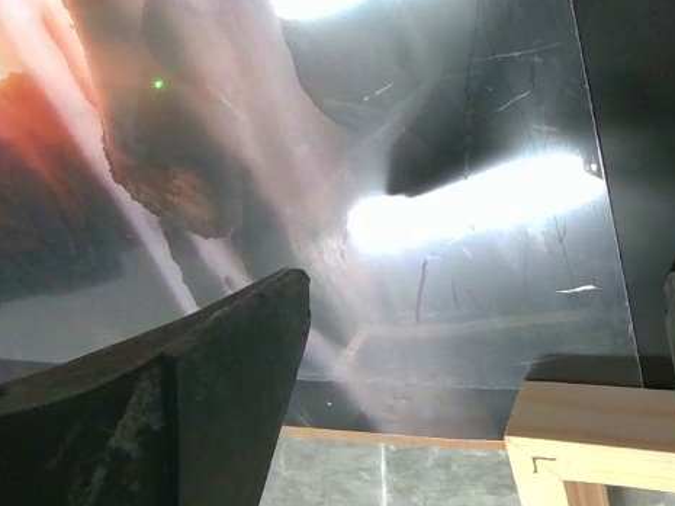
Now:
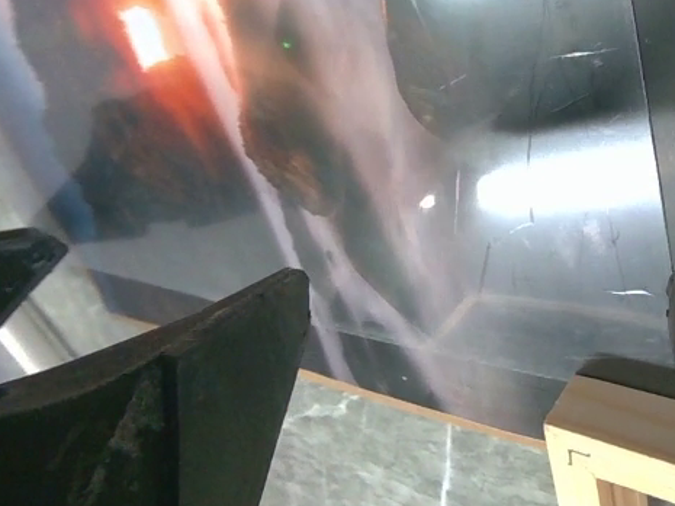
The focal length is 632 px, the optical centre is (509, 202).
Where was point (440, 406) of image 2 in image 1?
[371, 426]
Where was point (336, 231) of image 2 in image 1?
[234, 254]
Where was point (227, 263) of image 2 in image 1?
[98, 313]
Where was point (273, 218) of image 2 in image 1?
[157, 255]
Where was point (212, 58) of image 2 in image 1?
[61, 72]
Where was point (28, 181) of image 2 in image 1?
out of view
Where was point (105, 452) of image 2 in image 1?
on the gripper
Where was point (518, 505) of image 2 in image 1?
out of view
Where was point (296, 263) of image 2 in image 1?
[187, 298]
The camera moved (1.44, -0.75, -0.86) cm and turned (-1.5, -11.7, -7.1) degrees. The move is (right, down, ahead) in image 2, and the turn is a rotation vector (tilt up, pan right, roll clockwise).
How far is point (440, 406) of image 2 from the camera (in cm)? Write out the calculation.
Match in image 1: (371, 426)
Lens distortion: small
Without the rotation = (371, 426) rotated by (1.5, 11.7, 7.1) degrees = (478, 392)
Disparity in x = 478 - 440 = 38 px
Pixels from centre = 478 - 509 = -31 px
Depth = (focal length · move right - pixels from centre · move ahead) / disparity = (632 · 1.44 - (-31) · (-0.86)) / 38 = (910.08 - 26.66) / 38 = 883.42 / 38 = 23.2 cm
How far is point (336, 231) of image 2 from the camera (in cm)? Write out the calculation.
Match in image 1: (234, 254)
Lens distortion: small
Without the rotation = (234, 254) rotated by (1.5, 11.7, 7.1) degrees = (374, 210)
Disparity in x = 374 - 336 = 38 px
Pixels from centre = 374 - 509 = -135 px
Depth = (focal length · move right - pixels from centre · move ahead) / disparity = (632 · 1.44 - (-135) · (-0.86)) / 38 = (910.08 - 116.1) / 38 = 793.98 / 38 = 20.9 cm
